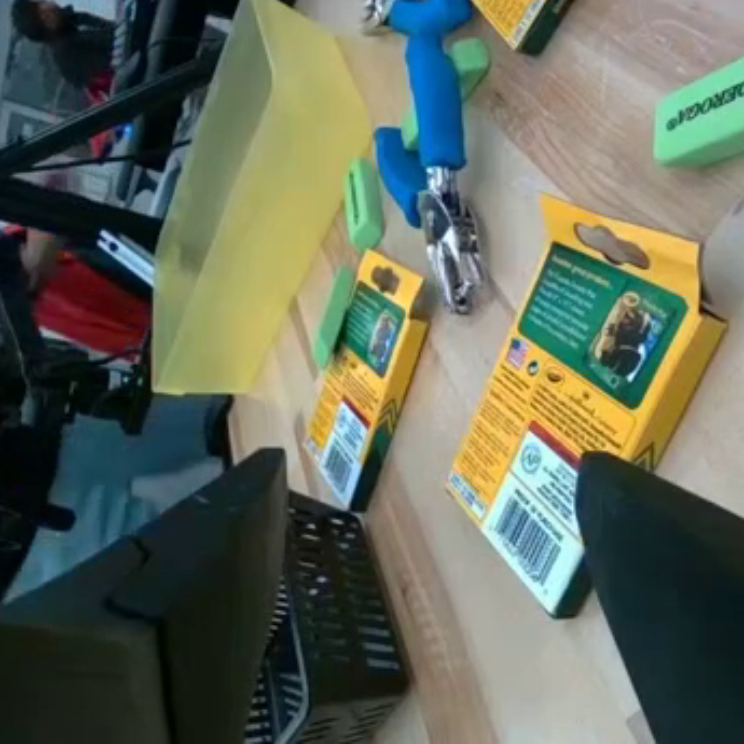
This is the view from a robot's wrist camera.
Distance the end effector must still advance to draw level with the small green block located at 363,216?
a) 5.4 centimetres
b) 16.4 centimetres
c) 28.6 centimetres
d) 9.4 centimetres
c)
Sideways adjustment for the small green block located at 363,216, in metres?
0.013 metres to the left
